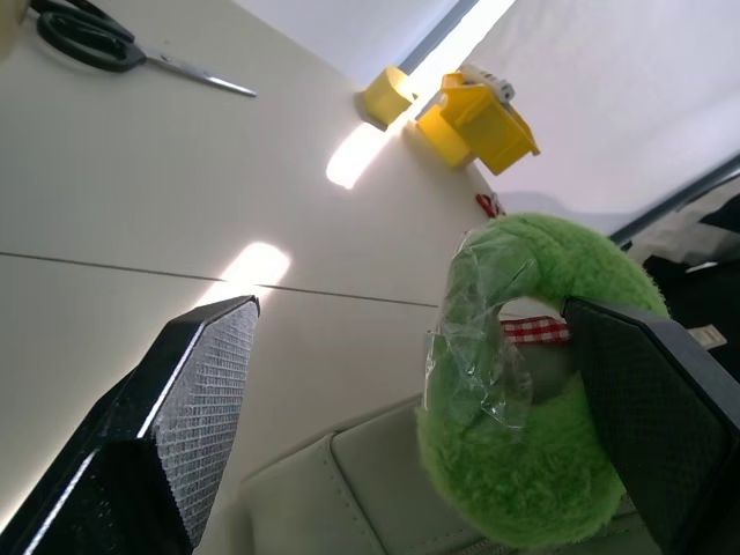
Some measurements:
The keychain located at 532,405 lies at roughly 9.8cm from the camera.
The spot at pixel 135,513 lies at roughly 5.9cm from the camera.
The spot at pixel 542,451 lies at roughly 8.6cm from the camera.
The spot at pixel 478,376 lies at roughly 9.5cm from the camera.
The spot at pixel 587,337 lies at roughly 9.0cm from the camera.
